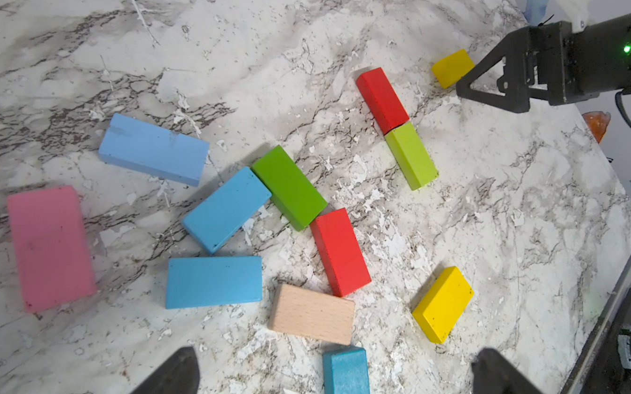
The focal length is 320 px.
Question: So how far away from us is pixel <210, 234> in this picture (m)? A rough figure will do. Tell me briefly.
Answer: The distance between the lens and pixel <210, 234> is 0.22m.

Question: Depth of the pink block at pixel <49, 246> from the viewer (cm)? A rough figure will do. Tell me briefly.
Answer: From where the picture was taken, the pink block at pixel <49, 246> is about 18cm away.

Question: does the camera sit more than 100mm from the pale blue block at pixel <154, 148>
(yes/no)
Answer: yes

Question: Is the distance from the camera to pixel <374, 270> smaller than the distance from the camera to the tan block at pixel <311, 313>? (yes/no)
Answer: no

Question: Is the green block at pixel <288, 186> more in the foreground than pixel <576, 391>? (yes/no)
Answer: yes

